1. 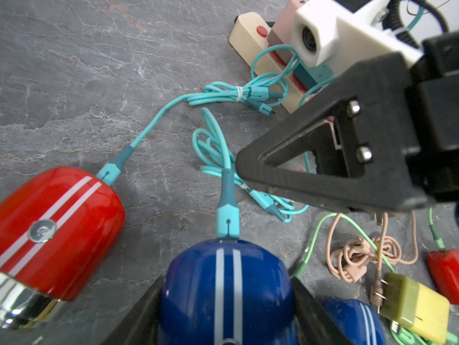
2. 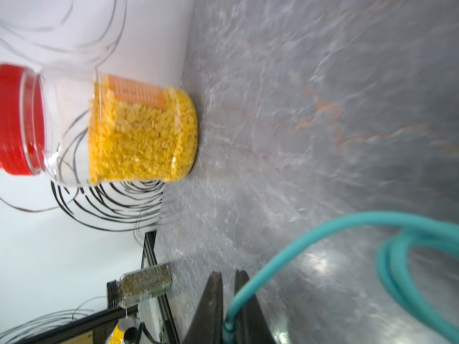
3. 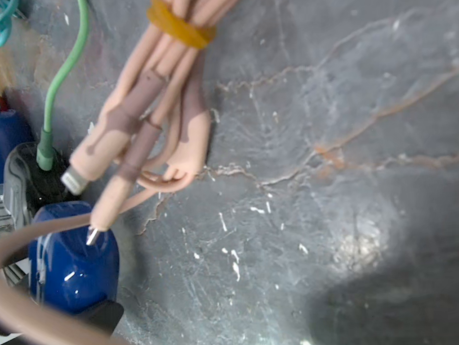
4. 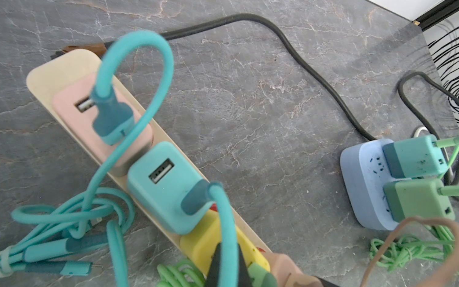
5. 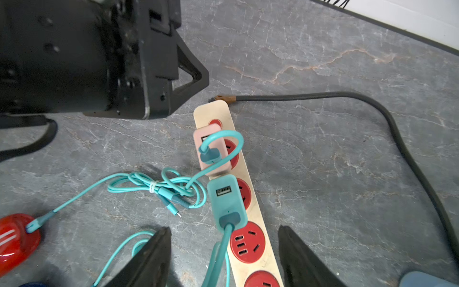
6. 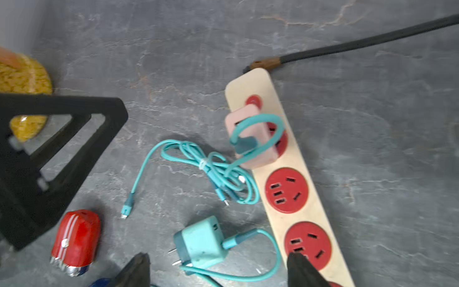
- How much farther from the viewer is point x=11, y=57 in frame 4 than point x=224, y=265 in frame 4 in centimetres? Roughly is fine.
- 8 centimetres
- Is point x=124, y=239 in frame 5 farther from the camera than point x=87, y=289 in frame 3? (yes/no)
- yes
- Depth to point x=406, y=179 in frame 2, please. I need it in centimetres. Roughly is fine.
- 10 centimetres
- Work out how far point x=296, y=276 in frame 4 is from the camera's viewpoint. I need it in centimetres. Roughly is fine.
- 11 centimetres
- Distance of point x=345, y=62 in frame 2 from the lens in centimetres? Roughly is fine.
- 12 centimetres
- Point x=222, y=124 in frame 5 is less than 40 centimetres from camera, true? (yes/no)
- yes
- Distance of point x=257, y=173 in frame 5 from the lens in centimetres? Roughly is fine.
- 21 centimetres
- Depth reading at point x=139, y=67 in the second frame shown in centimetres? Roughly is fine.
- 34 centimetres
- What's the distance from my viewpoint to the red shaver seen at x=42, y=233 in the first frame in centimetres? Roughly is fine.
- 9 centimetres
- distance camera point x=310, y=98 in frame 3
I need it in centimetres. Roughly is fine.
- 8 centimetres
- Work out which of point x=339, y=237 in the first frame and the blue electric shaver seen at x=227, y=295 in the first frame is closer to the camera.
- the blue electric shaver seen at x=227, y=295 in the first frame
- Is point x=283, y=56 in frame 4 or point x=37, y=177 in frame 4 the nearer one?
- point x=37, y=177 in frame 4
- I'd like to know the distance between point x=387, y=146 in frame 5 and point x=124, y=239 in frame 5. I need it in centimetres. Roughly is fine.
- 36 centimetres
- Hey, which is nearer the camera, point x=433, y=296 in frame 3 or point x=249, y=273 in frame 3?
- point x=433, y=296 in frame 3
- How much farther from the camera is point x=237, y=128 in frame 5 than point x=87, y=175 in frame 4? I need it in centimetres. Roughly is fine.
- 8 centimetres
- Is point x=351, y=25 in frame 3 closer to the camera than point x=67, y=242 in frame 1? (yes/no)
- yes
